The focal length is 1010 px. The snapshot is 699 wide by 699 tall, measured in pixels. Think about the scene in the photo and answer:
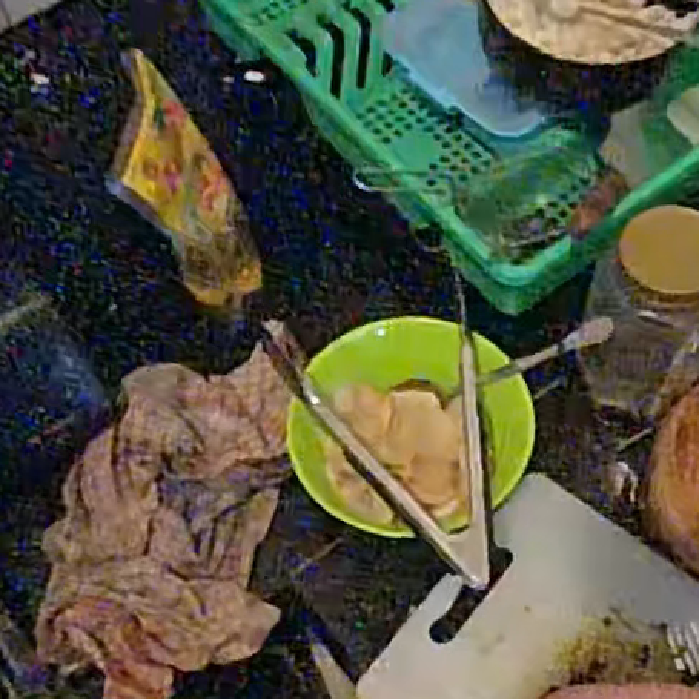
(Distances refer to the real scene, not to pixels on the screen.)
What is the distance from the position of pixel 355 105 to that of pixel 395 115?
0.03m

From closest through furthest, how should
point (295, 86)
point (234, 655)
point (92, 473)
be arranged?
point (234, 655), point (92, 473), point (295, 86)

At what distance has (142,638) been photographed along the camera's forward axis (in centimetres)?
61.2

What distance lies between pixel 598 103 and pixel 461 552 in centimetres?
39.2

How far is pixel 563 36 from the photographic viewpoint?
72.9cm

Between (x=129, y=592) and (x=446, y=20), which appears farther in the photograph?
(x=446, y=20)

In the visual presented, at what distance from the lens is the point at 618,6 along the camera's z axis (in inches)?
29.58

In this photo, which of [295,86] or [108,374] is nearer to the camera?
[108,374]

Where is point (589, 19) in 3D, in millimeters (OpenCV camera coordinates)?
(174, -239, 743)

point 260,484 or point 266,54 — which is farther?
point 266,54

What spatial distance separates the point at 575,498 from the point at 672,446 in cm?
7.2

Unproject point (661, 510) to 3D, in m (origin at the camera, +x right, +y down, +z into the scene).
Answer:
(0.203, 0.105, 0.640)

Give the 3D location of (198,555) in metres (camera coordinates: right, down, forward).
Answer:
(-0.097, 0.133, 0.649)

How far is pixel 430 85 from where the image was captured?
82.2cm

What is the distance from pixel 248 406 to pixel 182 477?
6.7cm

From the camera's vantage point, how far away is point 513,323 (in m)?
0.68

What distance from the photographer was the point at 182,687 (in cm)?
60.5

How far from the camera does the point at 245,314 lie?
72.5 cm

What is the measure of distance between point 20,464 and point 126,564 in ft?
0.33

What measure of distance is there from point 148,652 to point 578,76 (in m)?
0.52

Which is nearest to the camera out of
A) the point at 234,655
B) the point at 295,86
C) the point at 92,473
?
the point at 234,655

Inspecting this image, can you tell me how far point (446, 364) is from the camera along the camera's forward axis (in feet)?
2.19

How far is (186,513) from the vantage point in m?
0.66
